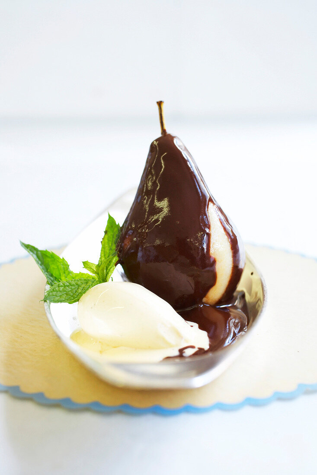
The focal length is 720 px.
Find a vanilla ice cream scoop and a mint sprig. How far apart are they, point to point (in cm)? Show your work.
Vanilla ice cream scoop: at (136, 319), depth ≈ 35.9 cm
Mint sprig: at (70, 279), depth ≈ 40.1 cm
Difference in the image plane ≈ 4.2 cm
Depth difference = 40.1 − 35.9 = 4.2 cm
Straight-line distance = √(difference in the image plane² + depth difference²) = √(4.2² + 4.2²) = 5.9 cm
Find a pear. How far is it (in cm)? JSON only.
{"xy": [179, 232], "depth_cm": 39.0}
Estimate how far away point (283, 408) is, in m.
0.338
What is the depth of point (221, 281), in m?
0.400
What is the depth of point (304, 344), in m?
0.381
